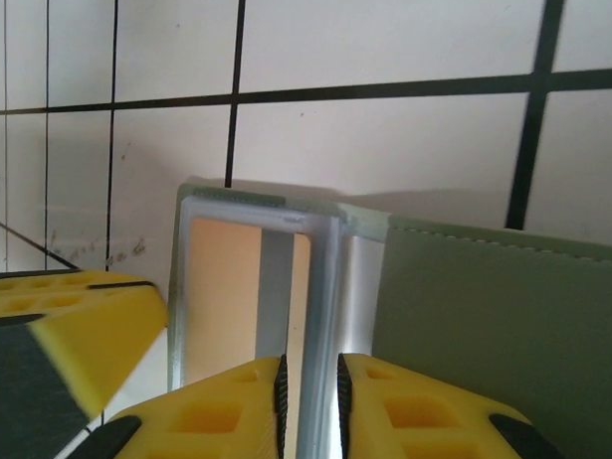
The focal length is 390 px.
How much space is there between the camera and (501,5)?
0.087m

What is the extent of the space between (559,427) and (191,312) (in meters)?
0.120

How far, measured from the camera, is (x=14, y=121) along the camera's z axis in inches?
12.43

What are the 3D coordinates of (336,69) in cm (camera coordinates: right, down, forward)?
(0.9, -4.7, 11.5)

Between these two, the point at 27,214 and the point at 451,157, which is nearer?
the point at 451,157

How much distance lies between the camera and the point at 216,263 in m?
0.140

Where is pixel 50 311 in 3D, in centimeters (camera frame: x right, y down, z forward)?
(-7.4, 2.4, 11.3)

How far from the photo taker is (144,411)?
0.066 m

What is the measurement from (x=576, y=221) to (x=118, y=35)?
215 millimetres

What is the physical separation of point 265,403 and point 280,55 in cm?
10.7

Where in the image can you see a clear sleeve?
(324, 287)

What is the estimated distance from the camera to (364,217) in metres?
0.106

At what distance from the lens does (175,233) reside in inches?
6.66

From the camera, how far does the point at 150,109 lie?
182mm

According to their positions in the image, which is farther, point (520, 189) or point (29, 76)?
point (29, 76)

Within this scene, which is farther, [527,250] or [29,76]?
[29,76]

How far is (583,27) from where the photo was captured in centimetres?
7.8

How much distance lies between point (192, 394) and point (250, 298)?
0.192ft
